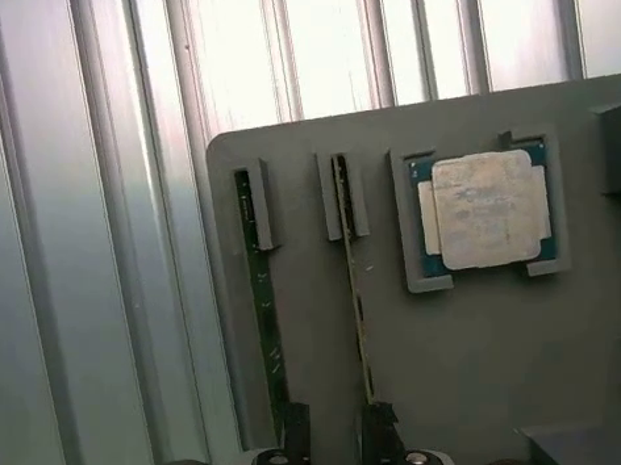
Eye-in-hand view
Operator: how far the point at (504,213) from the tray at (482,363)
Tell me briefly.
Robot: Approximately 6.3 cm.
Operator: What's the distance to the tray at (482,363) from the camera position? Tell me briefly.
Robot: Roughly 21.3 cm from the viewpoint.
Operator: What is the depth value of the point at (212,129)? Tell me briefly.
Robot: 22.2 cm.
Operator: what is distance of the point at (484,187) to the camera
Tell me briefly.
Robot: 19.9 cm or so.
